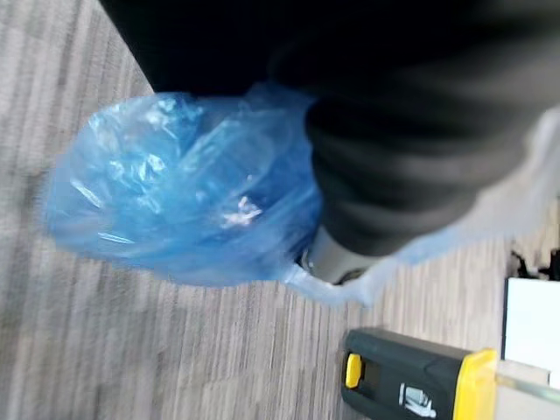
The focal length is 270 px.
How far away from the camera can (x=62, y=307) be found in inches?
19.58

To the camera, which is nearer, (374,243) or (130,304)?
(374,243)

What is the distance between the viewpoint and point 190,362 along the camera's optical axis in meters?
0.65

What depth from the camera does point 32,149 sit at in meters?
0.47

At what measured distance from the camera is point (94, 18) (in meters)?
0.52

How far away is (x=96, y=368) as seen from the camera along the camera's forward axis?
531 mm

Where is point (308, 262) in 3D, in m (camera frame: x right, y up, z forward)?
(0.009, -0.014, 0.106)

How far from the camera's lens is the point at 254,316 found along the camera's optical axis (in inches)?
30.36

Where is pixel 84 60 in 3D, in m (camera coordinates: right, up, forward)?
(-0.377, 0.310, 0.511)

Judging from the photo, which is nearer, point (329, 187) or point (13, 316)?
point (329, 187)

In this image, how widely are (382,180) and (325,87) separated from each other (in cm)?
2.4

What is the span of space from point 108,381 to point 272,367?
42.9cm

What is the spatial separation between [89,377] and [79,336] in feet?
0.28

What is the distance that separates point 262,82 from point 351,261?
65 mm

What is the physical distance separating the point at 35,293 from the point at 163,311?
0.22 meters

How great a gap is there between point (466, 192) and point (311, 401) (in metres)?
1.06

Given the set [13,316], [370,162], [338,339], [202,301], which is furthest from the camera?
[338,339]

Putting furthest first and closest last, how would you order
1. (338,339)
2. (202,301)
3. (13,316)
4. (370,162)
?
(338,339), (202,301), (13,316), (370,162)

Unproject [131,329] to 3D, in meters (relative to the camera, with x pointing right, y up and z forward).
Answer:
(-0.319, -0.214, 0.568)

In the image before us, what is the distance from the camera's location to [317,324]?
3.087 ft

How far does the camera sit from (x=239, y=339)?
2.427 feet

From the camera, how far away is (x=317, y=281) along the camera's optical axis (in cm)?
11.1

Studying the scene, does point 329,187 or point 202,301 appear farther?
point 202,301
